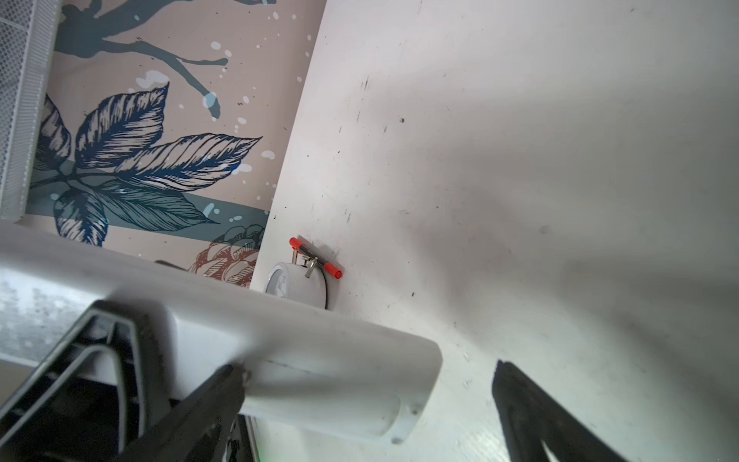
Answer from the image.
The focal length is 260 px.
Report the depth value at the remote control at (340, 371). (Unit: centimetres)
8.8 cm.
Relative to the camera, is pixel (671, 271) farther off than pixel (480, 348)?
No.
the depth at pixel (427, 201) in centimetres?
20.5 cm.
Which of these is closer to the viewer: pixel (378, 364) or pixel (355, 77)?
Pixel (378, 364).
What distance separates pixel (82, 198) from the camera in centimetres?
42.4 cm.
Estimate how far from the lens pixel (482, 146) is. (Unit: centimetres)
17.6 cm.
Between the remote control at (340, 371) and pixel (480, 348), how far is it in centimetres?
10.2 cm.
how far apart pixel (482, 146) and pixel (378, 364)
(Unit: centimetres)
14.8 cm.
